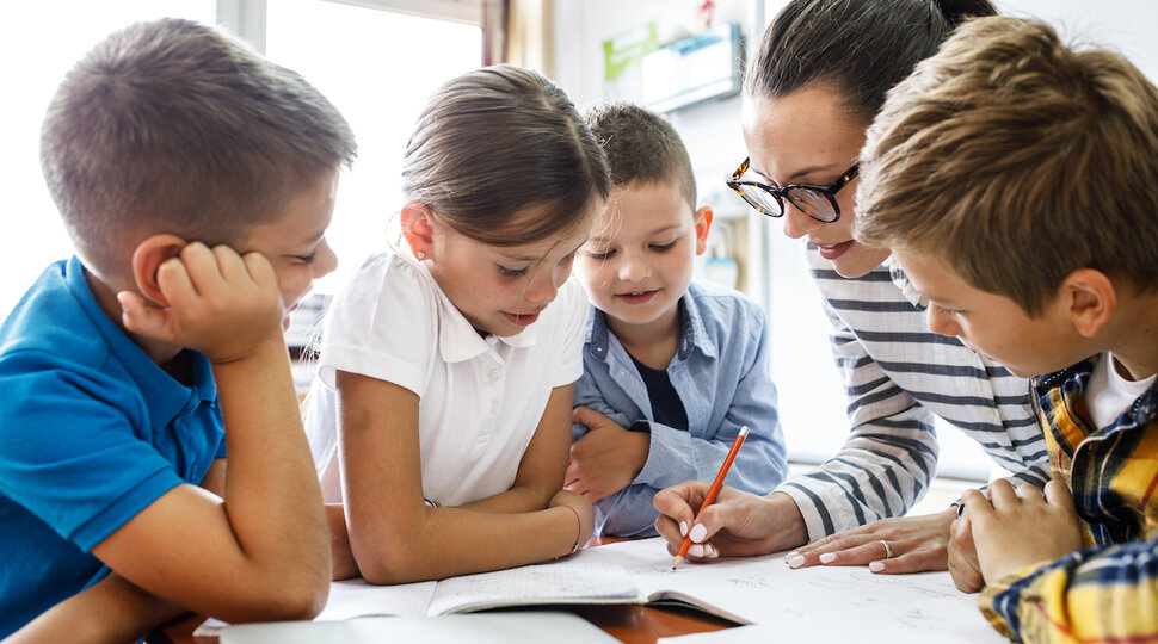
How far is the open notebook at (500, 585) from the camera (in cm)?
75.8
